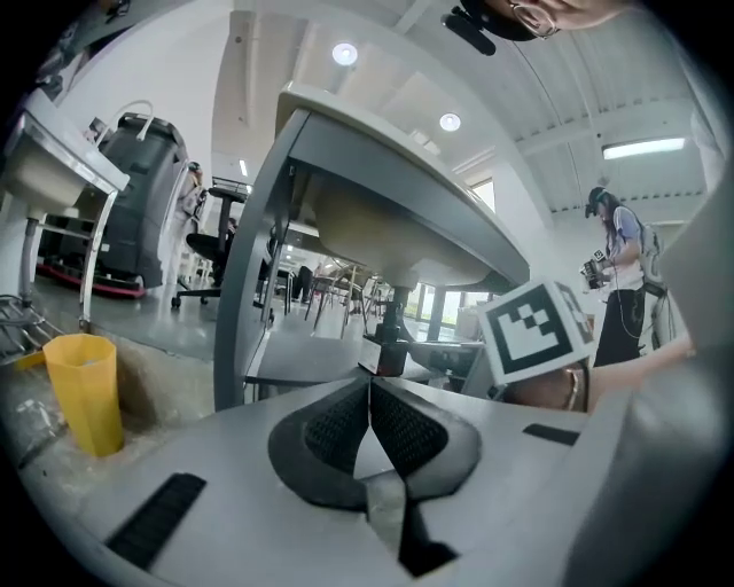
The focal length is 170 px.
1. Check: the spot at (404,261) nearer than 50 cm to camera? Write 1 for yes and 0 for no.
1
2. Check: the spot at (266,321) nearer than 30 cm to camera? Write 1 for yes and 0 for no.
0
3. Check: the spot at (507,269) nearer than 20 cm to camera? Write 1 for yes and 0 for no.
0
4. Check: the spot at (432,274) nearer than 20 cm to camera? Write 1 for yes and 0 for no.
0
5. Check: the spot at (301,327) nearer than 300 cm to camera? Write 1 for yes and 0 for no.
1
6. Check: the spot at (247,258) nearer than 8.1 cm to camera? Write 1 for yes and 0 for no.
0
